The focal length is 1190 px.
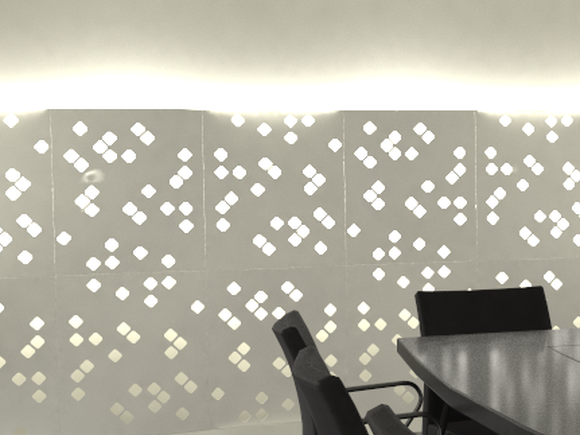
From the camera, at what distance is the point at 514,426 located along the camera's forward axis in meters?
1.96

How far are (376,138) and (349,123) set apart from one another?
131 millimetres

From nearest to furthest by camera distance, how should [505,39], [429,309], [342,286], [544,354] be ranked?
1. [544,354]
2. [429,309]
3. [342,286]
4. [505,39]

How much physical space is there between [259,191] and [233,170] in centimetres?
21

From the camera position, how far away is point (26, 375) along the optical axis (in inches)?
185

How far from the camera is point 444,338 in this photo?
316cm

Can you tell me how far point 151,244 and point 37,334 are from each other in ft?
1.86

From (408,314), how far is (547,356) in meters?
2.48

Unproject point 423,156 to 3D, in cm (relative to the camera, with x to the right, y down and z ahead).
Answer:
(57, -26, 508)

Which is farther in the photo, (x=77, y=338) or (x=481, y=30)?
(x=481, y=30)

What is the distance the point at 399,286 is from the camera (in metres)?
5.08

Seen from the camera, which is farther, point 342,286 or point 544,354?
point 342,286

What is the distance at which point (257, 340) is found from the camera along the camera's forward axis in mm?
4917

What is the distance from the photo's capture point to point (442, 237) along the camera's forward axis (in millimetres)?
5125

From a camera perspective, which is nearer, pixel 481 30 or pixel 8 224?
pixel 8 224

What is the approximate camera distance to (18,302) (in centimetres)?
468

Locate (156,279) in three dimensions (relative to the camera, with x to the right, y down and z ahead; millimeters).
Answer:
(-535, 250, 4835)

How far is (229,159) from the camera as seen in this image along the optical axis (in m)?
4.89

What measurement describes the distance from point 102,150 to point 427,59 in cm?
146

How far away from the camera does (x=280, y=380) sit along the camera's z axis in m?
4.95

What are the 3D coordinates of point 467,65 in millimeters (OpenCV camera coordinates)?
(790, -675, 5290)

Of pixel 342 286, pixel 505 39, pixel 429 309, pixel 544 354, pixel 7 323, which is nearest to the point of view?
pixel 544 354

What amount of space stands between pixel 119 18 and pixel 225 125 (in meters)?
0.61
